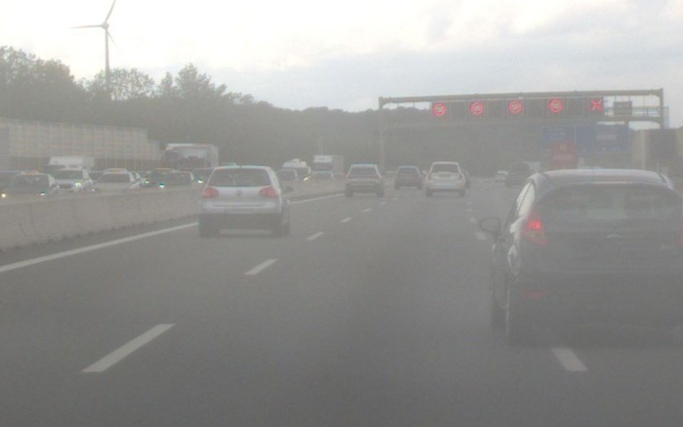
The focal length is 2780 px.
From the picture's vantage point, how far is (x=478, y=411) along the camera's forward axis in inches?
672

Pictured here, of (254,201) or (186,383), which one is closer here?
(186,383)

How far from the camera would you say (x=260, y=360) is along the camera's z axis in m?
21.0

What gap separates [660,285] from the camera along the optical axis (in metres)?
20.9

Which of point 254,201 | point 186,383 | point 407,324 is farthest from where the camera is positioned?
point 254,201

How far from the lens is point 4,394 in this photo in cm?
1818

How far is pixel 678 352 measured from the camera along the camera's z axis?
22.1 metres

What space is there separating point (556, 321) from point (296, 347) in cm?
278

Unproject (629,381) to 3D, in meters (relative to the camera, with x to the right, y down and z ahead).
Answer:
(2.00, 1.17, 19.33)

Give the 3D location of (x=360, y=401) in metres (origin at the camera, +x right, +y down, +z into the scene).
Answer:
(0.12, 1.19, 17.67)

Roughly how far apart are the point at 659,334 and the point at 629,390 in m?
2.97

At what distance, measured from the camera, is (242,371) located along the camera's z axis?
20.1 m

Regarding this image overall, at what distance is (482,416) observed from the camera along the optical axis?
55.1 feet

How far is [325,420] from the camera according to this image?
1629 cm

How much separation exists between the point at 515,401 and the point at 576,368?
3072mm

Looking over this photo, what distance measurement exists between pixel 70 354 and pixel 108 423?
5.84 m

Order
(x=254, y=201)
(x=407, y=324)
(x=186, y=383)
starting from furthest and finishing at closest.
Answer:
1. (x=254, y=201)
2. (x=407, y=324)
3. (x=186, y=383)

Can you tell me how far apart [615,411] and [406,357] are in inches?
194

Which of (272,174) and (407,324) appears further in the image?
(272,174)

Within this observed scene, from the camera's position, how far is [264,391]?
1836 centimetres

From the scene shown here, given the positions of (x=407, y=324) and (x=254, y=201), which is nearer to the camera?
(x=407, y=324)

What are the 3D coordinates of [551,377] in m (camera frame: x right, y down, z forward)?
(1.51, 1.17, 19.96)

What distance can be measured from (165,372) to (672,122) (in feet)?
14.1
